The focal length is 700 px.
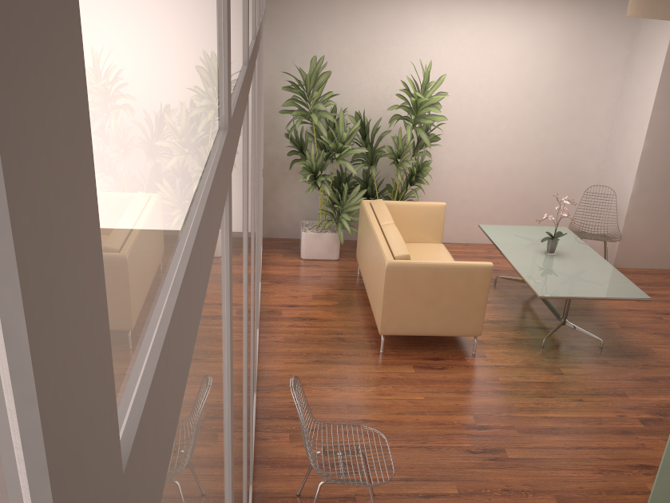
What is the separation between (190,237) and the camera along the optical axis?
0.68 metres

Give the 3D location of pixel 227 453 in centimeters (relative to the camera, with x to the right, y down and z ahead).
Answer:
(-22, 42, 142)

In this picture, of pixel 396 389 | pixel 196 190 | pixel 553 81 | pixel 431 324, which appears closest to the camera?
pixel 196 190

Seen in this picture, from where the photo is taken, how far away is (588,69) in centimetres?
804

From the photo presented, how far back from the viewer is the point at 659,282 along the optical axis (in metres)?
7.72

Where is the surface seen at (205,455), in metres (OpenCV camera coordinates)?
(-0.17, 0.27, 0.90)

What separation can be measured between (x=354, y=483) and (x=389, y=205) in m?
3.97

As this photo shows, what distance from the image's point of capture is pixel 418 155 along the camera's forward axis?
767 centimetres

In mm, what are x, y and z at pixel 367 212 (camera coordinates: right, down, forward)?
(309, -364, 6792)

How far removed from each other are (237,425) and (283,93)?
634cm

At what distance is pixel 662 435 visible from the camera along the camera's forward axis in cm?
489

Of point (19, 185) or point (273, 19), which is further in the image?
point (273, 19)

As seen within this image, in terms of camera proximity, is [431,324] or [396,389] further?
[431,324]

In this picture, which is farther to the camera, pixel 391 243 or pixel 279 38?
pixel 279 38

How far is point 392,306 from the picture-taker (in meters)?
5.67

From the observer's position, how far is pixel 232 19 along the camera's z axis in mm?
1438

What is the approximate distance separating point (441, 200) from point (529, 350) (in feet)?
9.29

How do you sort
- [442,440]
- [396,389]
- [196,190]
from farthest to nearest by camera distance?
[396,389] → [442,440] → [196,190]

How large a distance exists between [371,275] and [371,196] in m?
1.86

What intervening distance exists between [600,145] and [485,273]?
11.6 feet

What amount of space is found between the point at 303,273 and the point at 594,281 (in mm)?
2855

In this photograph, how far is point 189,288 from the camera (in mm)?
635

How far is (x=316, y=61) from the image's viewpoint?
7.22m
